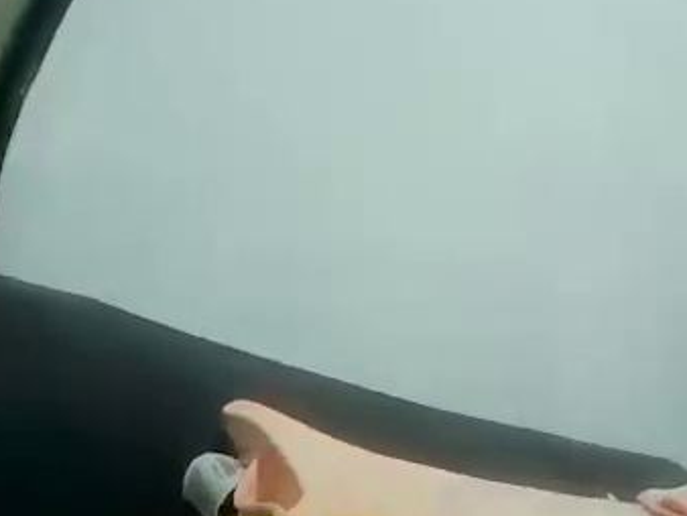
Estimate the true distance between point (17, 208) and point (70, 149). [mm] 117 mm.
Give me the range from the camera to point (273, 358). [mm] 517 mm.
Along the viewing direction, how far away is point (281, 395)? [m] 0.37 m.
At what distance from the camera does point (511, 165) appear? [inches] 22 in.
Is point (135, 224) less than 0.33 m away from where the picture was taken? No.
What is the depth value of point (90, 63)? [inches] 20 in.
